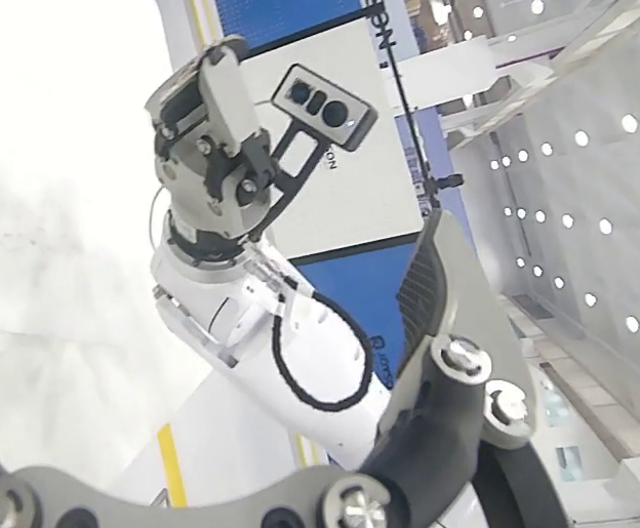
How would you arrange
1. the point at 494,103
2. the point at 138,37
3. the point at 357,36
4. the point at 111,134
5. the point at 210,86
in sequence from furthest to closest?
the point at 494,103
the point at 357,36
the point at 138,37
the point at 111,134
the point at 210,86

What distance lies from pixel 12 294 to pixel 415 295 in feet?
1.104

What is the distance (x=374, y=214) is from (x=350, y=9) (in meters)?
1.300

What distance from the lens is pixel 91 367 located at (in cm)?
43.8

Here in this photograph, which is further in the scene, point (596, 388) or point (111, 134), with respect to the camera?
point (596, 388)

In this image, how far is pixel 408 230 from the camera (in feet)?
10.303

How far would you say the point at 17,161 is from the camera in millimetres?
360

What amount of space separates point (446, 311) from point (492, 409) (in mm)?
19

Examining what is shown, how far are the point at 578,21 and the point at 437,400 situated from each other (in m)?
5.566

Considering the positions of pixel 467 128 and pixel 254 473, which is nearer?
pixel 254 473

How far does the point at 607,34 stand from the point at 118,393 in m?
5.311

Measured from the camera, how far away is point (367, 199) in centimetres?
315.5

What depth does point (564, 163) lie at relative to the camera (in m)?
6.048

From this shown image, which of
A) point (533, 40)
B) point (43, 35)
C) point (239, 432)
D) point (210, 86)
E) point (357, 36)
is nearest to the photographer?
point (210, 86)

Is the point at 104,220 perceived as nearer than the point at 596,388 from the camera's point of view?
Yes

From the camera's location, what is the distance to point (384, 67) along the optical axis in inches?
123.98

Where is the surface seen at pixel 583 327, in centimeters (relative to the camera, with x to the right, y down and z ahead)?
(294.1, 69.2, 651.9)

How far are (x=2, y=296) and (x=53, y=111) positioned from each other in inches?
7.60

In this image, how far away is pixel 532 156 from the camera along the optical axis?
6151 millimetres

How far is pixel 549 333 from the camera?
628.8cm

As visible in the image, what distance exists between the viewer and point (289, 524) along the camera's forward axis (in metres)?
0.068

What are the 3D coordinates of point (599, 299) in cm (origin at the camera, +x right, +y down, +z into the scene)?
(300.7, 36.2, 625.4)

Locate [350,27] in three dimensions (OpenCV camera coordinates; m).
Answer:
(0.213, -1.489, 3.068)
